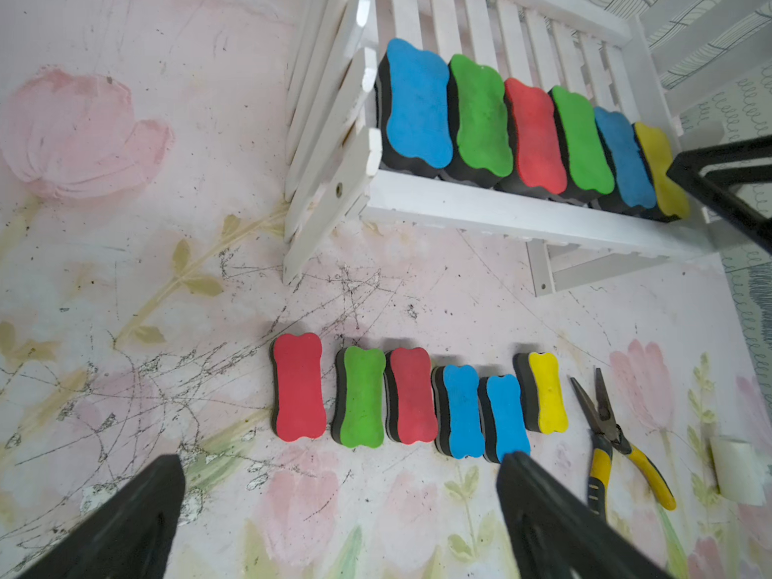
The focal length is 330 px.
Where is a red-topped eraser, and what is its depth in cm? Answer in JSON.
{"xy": [299, 387], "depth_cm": 24.7}
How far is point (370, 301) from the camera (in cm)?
30.6
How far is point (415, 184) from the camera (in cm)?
16.9
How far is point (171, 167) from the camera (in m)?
0.28
